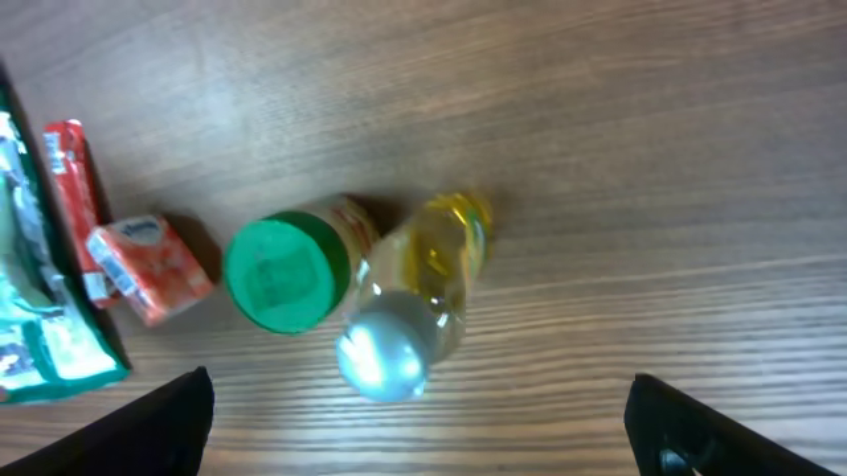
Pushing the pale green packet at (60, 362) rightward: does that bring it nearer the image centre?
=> yes
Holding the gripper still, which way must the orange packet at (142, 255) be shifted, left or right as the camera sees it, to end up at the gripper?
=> right
